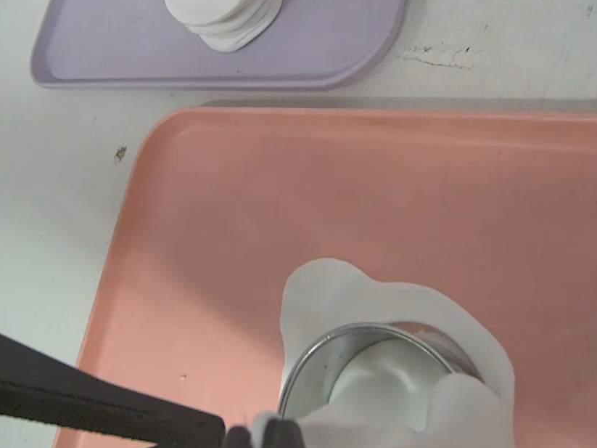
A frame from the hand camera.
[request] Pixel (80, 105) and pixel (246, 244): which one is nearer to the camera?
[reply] Pixel (246, 244).
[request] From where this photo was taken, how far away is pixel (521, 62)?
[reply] ~199 mm.
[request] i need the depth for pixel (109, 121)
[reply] ~298 mm.
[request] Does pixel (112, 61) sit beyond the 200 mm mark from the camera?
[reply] Yes.
